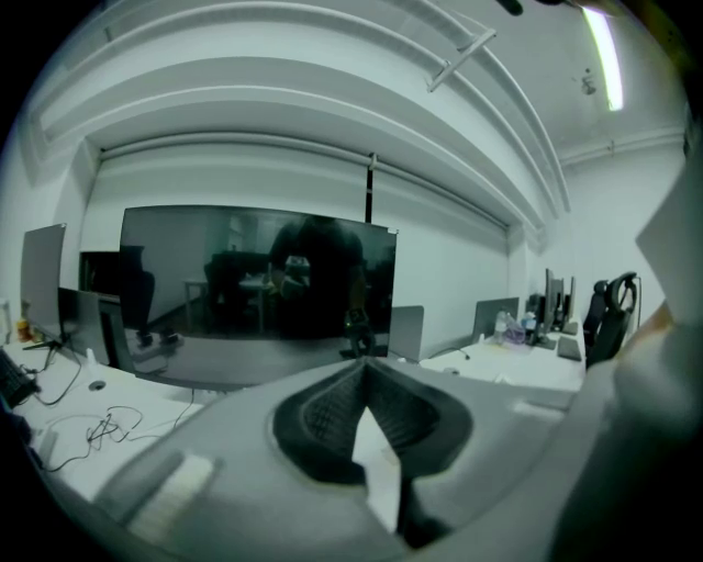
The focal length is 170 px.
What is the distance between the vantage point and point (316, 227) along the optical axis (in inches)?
10.67

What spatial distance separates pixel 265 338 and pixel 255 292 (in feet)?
0.26

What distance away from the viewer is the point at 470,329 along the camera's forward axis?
1.02 m

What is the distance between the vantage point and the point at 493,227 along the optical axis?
3.776 feet

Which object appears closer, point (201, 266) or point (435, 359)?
point (201, 266)

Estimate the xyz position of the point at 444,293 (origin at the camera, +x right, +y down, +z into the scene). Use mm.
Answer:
(534, 87, 900)

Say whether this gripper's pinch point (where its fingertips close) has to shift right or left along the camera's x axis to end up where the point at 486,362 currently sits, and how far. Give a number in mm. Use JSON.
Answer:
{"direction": "right", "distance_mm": 489}

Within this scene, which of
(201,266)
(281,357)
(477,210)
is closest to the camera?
(201,266)

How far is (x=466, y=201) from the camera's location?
96.6 centimetres

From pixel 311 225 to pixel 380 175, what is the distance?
68.1 cm

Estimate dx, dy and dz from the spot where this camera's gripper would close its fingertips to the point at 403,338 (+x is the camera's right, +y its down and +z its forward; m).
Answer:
(0.147, 0.132, 0.374)

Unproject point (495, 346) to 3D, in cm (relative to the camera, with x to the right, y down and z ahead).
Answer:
(67.0, 31.9, 60.4)

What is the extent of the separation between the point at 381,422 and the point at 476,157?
4.239 feet

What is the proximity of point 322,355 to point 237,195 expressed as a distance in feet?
2.13

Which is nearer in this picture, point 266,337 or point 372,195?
point 266,337

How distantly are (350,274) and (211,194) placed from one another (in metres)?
0.66

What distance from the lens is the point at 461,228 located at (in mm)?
970

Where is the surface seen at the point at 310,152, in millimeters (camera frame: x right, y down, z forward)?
(-193, -566, 616)

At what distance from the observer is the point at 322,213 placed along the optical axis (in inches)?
25.66

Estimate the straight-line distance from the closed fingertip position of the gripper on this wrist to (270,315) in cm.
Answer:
20.0

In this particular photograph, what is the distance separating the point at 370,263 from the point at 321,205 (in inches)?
18.21

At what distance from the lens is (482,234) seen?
1.07 metres

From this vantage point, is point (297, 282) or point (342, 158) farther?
point (342, 158)

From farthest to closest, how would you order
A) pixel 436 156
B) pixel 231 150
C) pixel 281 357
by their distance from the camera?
pixel 436 156 > pixel 231 150 > pixel 281 357

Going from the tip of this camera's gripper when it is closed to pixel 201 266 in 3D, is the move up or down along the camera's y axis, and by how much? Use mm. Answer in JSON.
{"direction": "up", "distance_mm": 73}

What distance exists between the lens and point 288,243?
255 millimetres

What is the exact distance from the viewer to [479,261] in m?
1.04
